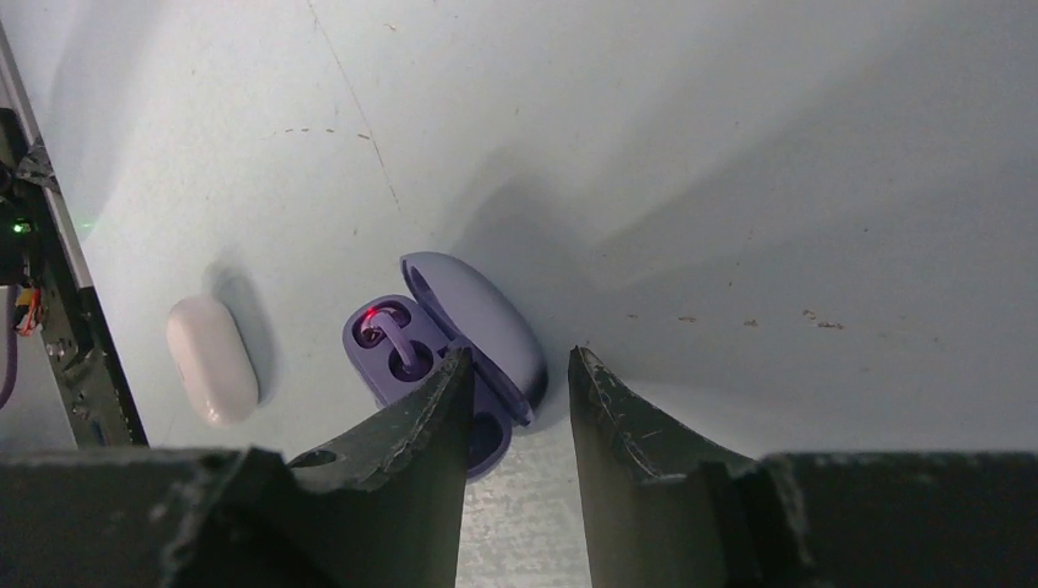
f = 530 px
Query: Determine the length of the white pebble-shaped charging case seen at (203, 337).
Options: 63 mm | 99 mm | 41 mm | 26 mm
Result: 63 mm
Query: Work out how far the purple case seen at (463, 315) is from the white pebble-shaped charging case seen at (203, 337).
Options: 290 mm | 501 mm | 168 mm
Result: 168 mm
Query: is the white pebble-shaped charging case seen at (203, 337) thinner than 10 mm across
Options: Yes | No
Result: No
Query: Need depth of the purple case seen at (463, 315) from the camera.
Options: 71 mm | 35 mm | 145 mm | 293 mm
Result: 145 mm
